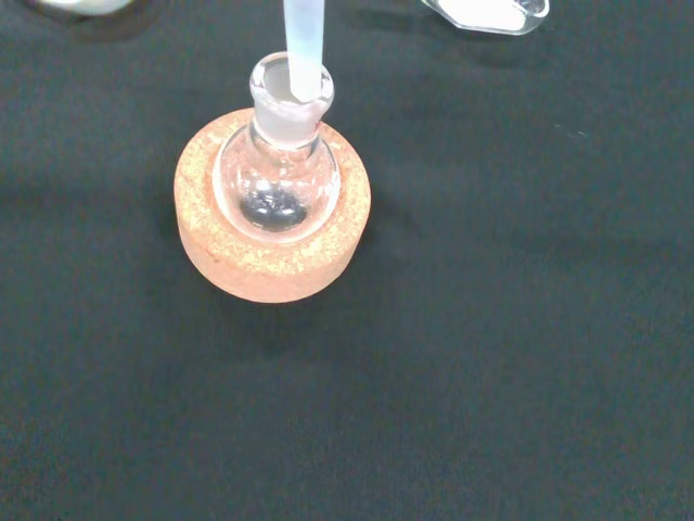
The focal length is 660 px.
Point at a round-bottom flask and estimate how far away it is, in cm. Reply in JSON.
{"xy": [275, 174], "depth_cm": 24.1}
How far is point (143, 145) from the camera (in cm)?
29.2
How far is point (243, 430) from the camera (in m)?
0.25
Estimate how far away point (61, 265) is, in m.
0.26
